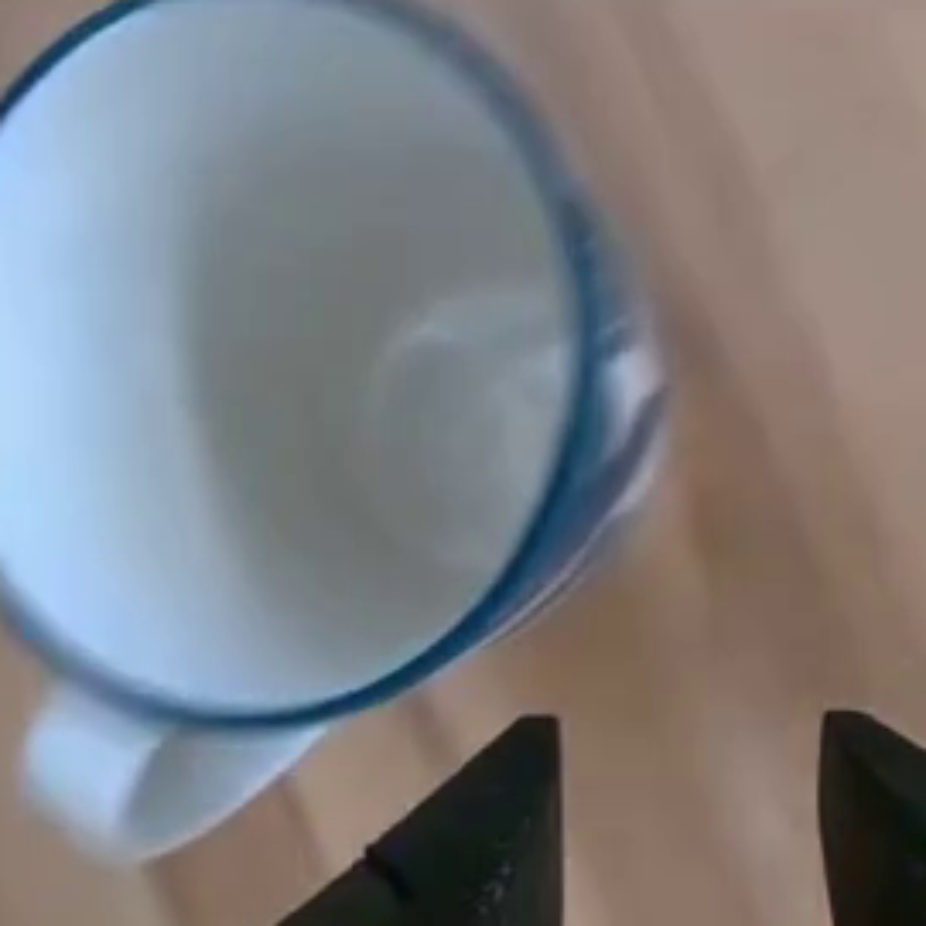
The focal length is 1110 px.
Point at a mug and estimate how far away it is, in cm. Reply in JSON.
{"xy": [285, 377], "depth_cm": 19.8}
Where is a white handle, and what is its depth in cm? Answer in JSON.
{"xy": [134, 780], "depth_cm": 14.1}
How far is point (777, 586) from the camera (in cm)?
21.7
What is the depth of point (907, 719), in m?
0.21
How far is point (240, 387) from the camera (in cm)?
18.4
